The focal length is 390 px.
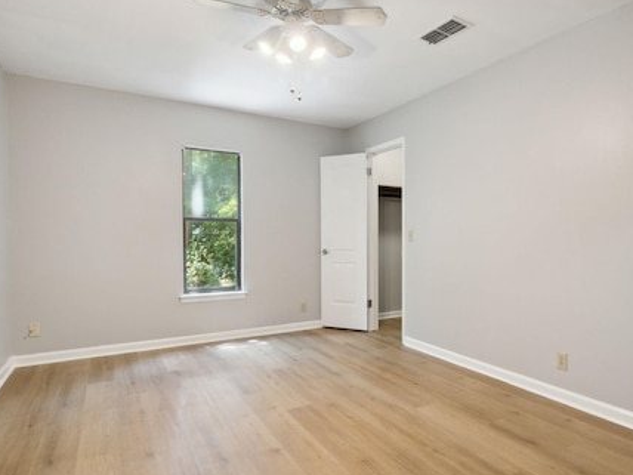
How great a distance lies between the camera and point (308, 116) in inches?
195

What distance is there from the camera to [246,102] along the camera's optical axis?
4.50 m

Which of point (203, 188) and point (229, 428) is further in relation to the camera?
point (203, 188)

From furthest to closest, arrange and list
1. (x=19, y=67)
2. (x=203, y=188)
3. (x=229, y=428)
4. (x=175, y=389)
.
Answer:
(x=203, y=188) > (x=19, y=67) > (x=175, y=389) > (x=229, y=428)

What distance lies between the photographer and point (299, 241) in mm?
5160

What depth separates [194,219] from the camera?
15.3 feet

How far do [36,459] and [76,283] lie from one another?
2.18 meters

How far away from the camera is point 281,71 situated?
11.9ft

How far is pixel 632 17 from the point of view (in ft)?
7.44

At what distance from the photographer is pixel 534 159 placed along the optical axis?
286 centimetres

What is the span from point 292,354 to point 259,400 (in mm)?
1125

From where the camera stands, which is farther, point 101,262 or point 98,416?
point 101,262

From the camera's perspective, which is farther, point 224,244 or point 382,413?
point 224,244

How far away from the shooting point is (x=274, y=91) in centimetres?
410

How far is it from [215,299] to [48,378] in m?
1.63

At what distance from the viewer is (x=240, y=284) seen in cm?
487

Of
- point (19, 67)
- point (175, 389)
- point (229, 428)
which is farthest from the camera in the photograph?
point (19, 67)

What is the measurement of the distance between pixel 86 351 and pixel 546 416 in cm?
417

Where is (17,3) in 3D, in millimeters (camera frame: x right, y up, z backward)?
(-1876, 1479, -2785)

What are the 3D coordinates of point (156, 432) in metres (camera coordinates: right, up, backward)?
(-0.97, -1.21, -2.46)

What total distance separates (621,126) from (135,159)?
435 cm

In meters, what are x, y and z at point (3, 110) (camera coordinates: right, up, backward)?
(-2.71, 1.10, -3.82)

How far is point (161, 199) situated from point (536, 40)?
12.6 ft
